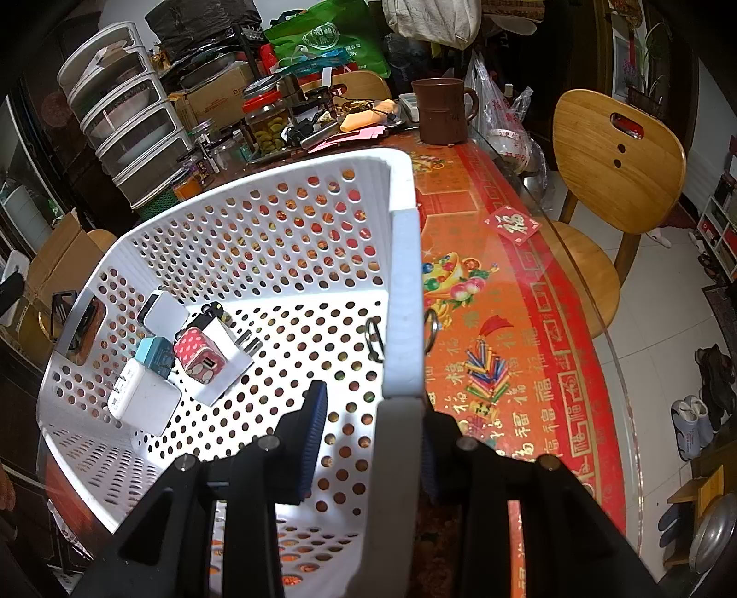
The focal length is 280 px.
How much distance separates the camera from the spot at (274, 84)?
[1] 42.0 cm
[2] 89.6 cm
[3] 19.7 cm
1
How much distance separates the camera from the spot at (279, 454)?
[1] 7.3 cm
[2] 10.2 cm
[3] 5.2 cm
1
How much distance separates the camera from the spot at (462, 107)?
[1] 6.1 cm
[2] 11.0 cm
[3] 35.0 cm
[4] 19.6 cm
3
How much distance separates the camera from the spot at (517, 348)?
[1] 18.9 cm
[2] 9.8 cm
1
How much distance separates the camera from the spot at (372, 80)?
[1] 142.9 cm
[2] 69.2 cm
2
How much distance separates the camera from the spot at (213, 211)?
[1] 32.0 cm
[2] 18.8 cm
2
